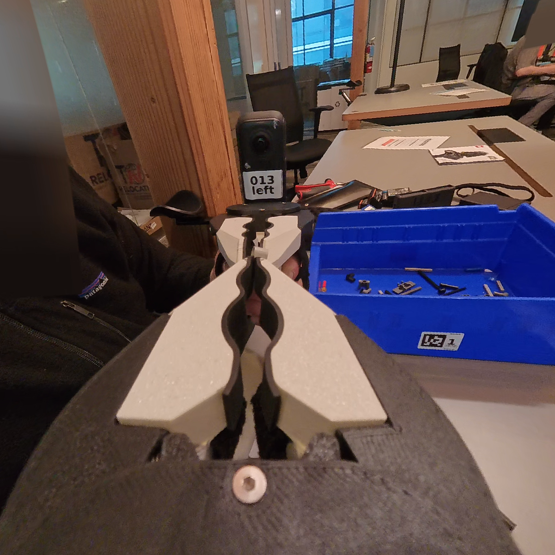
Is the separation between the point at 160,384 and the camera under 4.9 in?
Yes
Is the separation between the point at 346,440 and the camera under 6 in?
Yes
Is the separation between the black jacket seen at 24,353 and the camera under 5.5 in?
No
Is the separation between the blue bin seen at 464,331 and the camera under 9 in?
No
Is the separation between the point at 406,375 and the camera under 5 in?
Yes
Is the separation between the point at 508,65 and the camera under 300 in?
Yes
